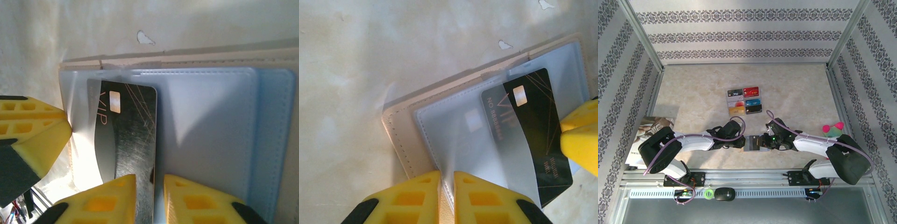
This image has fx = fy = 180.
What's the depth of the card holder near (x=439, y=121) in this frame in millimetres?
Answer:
96 millimetres
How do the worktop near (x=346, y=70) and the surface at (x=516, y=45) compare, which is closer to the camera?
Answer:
the worktop near (x=346, y=70)
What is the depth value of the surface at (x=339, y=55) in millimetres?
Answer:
78 millimetres
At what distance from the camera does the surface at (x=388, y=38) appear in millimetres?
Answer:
86 millimetres
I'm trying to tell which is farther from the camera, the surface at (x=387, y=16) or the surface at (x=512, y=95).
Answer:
the surface at (x=512, y=95)
